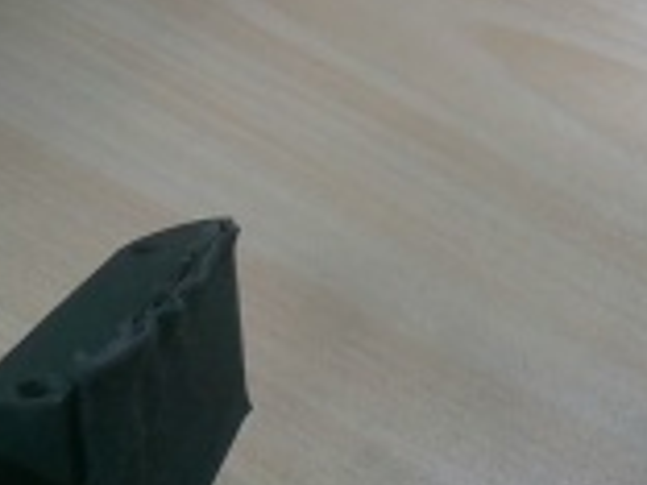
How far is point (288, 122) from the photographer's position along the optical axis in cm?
16.6

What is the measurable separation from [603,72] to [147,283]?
11.1cm

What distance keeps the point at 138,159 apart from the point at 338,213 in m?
0.037

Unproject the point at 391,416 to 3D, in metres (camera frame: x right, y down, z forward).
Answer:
(0.010, 0.025, 0.132)

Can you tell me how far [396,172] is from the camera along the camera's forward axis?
0.157 m

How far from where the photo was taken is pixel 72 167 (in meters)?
0.165

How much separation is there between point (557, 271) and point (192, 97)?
0.247 feet

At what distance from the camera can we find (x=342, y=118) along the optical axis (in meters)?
0.165

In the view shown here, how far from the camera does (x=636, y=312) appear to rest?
13.6cm

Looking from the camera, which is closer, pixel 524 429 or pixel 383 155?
pixel 524 429

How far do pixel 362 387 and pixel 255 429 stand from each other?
0.054ft

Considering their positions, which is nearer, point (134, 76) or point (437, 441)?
point (437, 441)

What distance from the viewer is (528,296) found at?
14.0cm

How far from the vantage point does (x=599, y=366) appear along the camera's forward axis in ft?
0.432

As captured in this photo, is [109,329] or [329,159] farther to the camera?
[329,159]

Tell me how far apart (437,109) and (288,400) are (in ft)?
0.200

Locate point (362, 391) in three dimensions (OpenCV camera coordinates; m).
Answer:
(0.006, 0.022, 0.135)

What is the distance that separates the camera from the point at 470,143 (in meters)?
0.159

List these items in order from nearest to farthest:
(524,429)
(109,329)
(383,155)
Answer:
(109,329), (524,429), (383,155)

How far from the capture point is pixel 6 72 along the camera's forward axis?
0.593 ft

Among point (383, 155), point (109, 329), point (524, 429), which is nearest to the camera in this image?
point (109, 329)

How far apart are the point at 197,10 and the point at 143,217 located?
5.1cm

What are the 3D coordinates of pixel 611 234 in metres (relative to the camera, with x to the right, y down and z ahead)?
(0.048, -0.001, 0.144)
